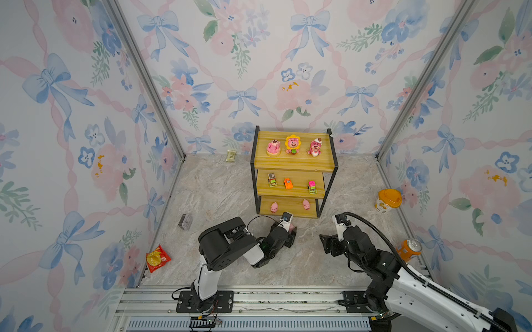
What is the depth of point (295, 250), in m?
0.880
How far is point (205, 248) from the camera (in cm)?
50.7
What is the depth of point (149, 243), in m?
0.942
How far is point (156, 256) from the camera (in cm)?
82.2
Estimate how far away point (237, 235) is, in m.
0.569
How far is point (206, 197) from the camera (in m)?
1.050
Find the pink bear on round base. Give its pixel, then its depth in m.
(274, 148), 0.728 m
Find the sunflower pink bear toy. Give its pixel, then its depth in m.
(293, 142), 0.721 m
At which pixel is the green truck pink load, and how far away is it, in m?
(312, 186), 0.835 m
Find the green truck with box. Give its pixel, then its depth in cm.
(271, 177), 85.5 cm
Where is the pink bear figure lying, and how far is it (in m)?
(315, 147), 0.716 m
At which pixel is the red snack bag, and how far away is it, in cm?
(158, 257), 82.2 cm
